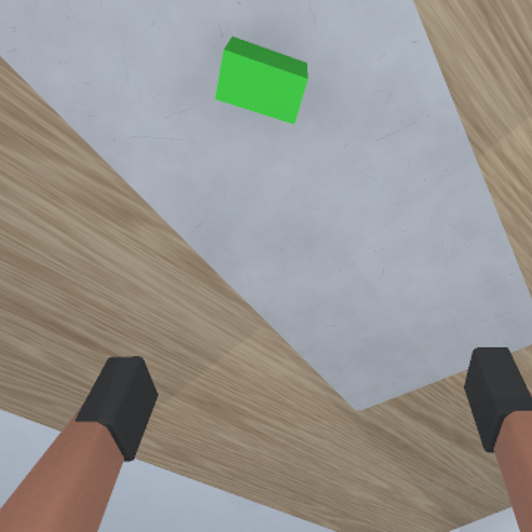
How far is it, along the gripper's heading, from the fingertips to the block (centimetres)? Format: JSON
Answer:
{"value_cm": 17.9}
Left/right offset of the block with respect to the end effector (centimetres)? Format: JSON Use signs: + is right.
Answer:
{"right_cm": -2.9}
